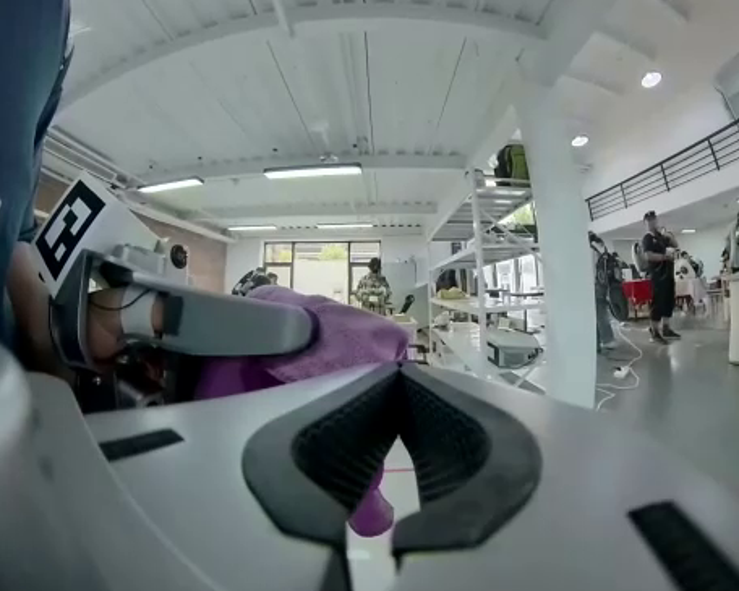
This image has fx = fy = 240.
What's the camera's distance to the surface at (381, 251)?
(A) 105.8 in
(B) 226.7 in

B

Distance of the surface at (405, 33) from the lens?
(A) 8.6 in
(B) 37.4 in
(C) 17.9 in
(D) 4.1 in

B

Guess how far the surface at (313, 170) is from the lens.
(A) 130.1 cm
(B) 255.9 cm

B

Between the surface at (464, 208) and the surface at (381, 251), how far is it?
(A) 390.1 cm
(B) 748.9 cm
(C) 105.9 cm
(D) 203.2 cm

A

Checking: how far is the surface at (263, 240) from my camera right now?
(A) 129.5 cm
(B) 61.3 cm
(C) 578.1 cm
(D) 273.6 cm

C

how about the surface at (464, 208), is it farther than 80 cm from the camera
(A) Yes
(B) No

A

